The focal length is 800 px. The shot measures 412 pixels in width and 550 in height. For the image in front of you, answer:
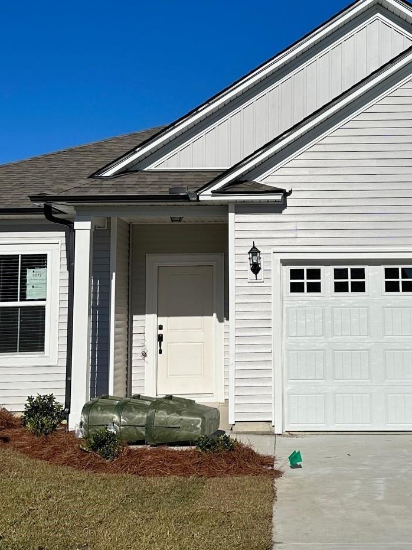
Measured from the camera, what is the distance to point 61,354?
1284 cm

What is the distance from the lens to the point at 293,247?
36.3 ft

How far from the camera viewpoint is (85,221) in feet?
37.3

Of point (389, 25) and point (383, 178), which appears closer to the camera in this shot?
point (383, 178)

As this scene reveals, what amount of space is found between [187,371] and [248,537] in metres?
7.08

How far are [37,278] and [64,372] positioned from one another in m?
1.53

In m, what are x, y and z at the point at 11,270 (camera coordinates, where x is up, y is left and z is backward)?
(0.10, 3.05, -13.00)

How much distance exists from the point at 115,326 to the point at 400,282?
4473 mm

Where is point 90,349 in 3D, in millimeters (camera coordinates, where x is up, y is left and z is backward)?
(-1026, 1614, -11577)

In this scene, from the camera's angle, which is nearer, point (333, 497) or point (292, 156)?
point (333, 497)

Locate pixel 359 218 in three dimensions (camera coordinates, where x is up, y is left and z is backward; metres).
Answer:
(0.79, -2.15, -11.04)

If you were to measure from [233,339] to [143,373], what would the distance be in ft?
9.29

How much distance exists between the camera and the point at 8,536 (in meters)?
6.60

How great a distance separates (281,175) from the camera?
11104 mm

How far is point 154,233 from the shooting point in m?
13.5

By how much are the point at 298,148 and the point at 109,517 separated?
5907mm

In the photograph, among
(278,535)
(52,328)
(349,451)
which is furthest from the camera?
(52,328)

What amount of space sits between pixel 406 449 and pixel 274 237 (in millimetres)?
3326

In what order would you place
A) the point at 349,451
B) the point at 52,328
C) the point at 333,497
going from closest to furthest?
1. the point at 333,497
2. the point at 349,451
3. the point at 52,328

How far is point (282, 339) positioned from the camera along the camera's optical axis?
11.1m

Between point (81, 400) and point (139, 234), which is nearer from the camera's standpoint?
point (81, 400)

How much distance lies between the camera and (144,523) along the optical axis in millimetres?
6904

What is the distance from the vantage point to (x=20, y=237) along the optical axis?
42.3 ft
